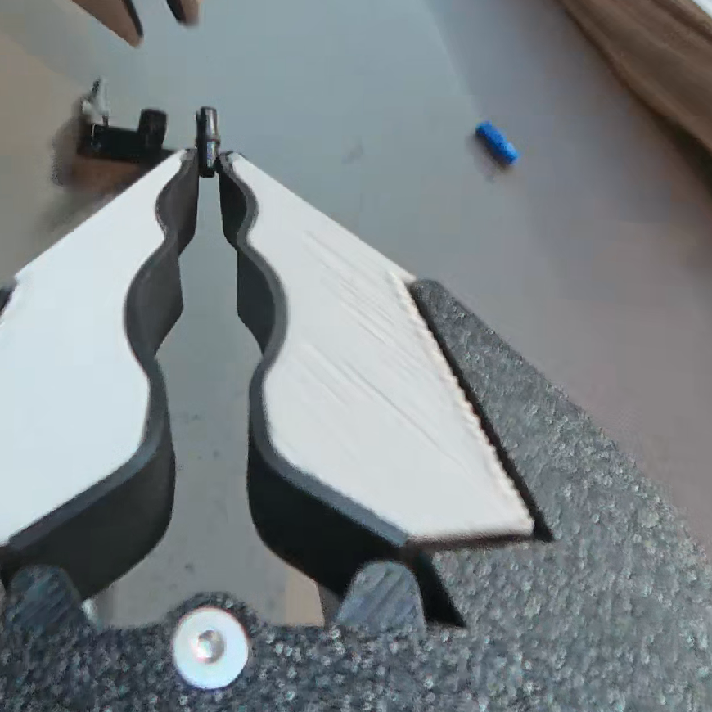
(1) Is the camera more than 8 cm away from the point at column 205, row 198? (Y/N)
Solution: Y
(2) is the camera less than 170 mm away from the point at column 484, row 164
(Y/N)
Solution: N
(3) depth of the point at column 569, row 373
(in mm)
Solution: That's 220 mm.
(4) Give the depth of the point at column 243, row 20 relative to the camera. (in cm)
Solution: It's 19.0 cm away.
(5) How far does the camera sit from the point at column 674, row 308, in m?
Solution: It's 0.236 m away.
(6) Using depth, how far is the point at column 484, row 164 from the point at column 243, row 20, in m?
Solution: Around 0.090 m, point to point.
